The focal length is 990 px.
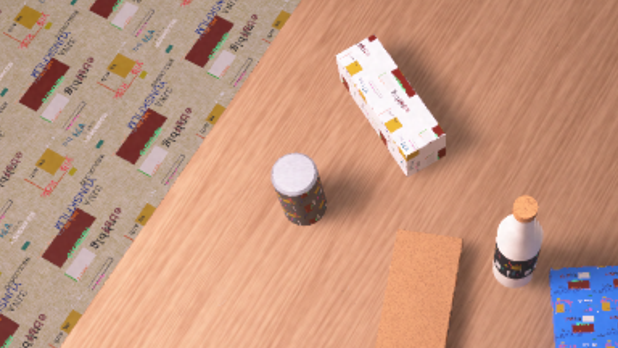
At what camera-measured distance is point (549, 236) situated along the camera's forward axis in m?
1.43

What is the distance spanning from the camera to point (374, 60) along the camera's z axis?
4.925 feet

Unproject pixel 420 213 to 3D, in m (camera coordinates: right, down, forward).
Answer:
(0.167, 0.058, 1.469)

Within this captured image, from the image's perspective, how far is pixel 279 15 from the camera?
2781 millimetres

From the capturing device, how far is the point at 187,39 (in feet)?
9.14

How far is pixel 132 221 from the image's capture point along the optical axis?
257.7 cm

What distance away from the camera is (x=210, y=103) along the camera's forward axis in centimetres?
269.2

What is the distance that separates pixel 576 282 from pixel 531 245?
148 mm

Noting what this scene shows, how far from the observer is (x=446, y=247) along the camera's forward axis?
140.5cm

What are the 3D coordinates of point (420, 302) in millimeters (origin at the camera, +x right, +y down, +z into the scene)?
(157, 179, 1377)

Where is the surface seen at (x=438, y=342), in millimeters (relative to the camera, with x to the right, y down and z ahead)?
(179, 232, 1349)

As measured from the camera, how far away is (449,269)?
1.39 metres

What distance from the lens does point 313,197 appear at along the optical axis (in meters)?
1.41
